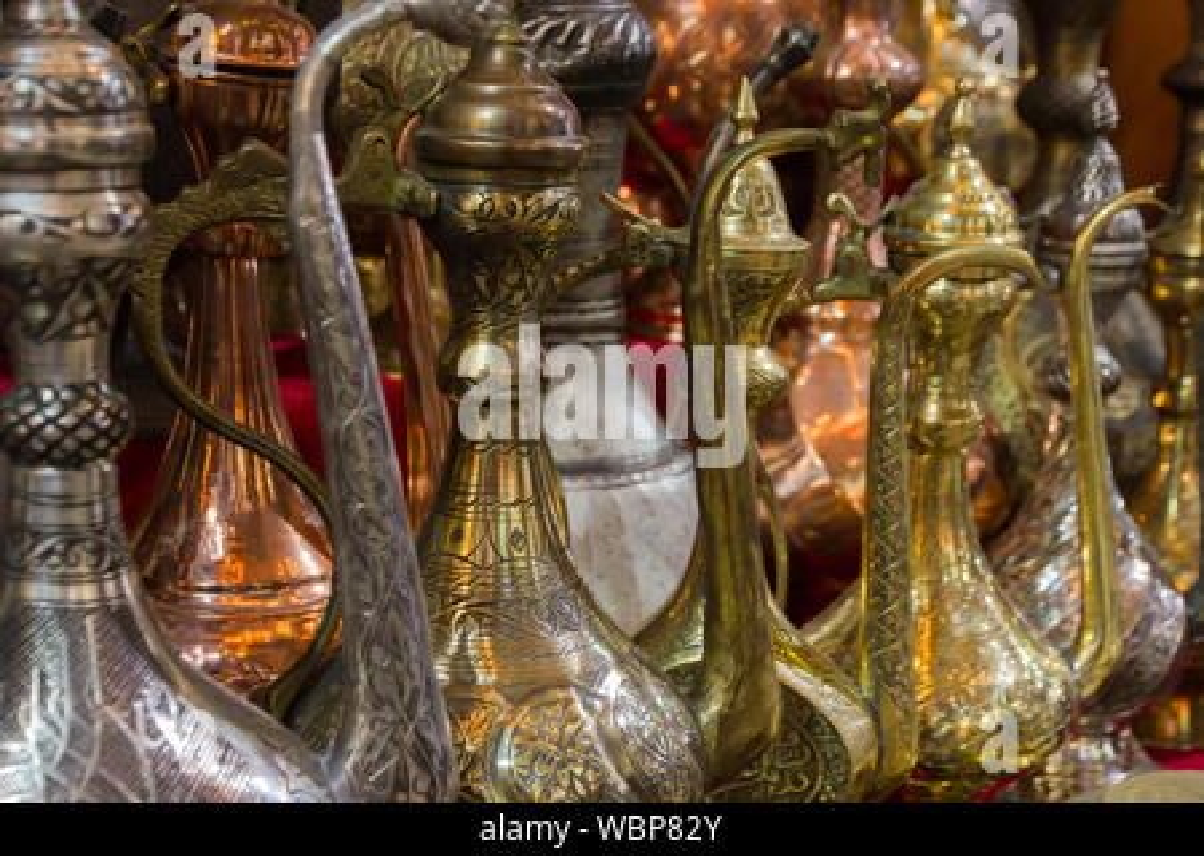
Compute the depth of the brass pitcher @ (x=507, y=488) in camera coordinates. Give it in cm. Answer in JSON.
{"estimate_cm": 107.1}

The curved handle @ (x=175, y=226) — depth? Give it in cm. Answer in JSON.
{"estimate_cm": 104.5}

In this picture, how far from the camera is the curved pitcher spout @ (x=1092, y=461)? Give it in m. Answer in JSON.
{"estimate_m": 1.331}

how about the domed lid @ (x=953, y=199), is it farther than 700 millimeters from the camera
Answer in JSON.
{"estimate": true}

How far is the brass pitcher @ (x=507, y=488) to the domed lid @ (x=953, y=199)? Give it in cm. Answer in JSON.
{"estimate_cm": 28.6}

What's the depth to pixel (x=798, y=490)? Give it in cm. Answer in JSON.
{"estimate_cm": 154.3}

